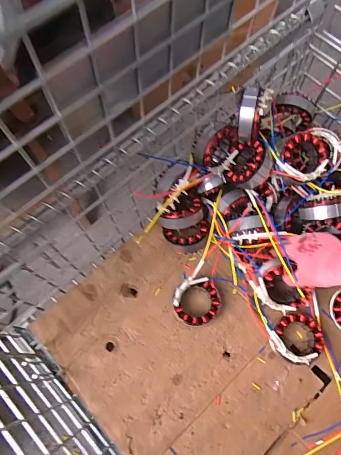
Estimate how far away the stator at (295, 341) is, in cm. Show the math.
Opposite edges: (268, 339), (324, 339)
Real size ≈ 9.8 cm
Size in pixels = 324 - 268 = 56 px
Focal length ≈ 350 px
Distance = focal length × real size / size in pixels = 350 × 9.8 / 56 = 61.3 cm
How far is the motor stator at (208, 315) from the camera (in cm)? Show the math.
Opposite edges: (199, 277), (199, 326)
Real size ≈ 8.9 cm
Size in pixels = 326 - 277 = 49 px
Distance = focal length × real size / size in pixels = 350 × 8.9 / 49 = 63.6 cm
